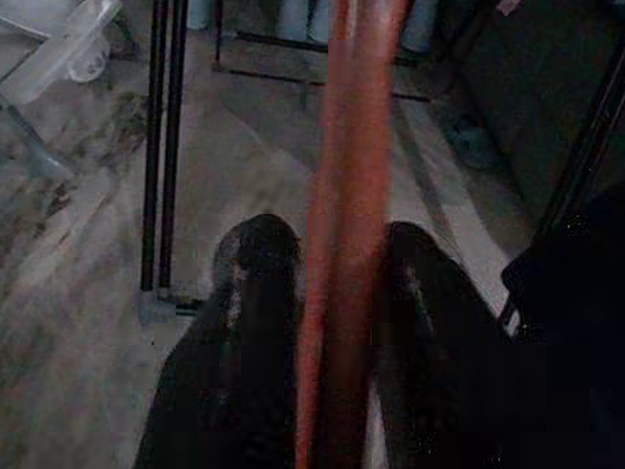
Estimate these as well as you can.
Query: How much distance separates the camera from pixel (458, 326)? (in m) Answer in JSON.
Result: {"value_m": 0.069}
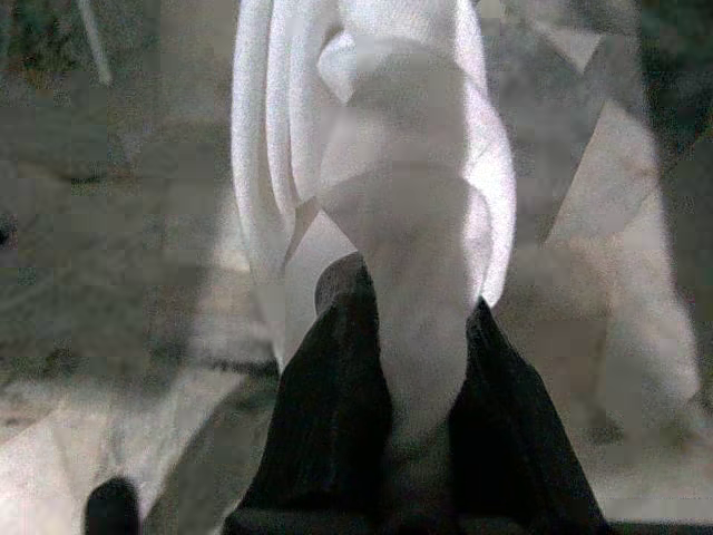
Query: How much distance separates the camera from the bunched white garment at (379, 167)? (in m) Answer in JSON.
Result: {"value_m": 0.074}
